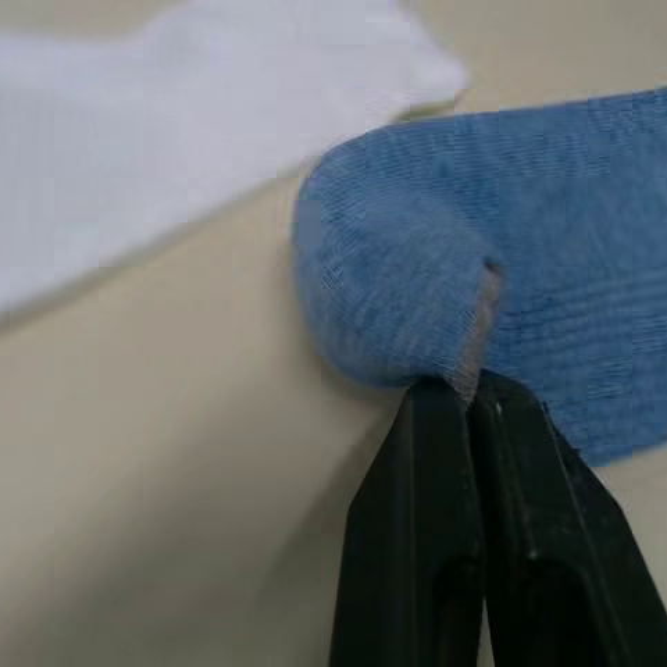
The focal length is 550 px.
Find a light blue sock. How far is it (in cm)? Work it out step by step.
Location: (662, 235)
Edges: (564, 104), (623, 454)
Span in pixels = √((623 - 564)² + (454 - 104)²) = 355 px
Actual span ≈ 7.8 cm
Distance from the camera = focal length × actual span / span in pixels = 550 × 7.8 / 355 = 12.1 cm
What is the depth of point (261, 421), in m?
0.106
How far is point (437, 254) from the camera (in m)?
0.098
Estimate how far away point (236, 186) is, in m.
0.148
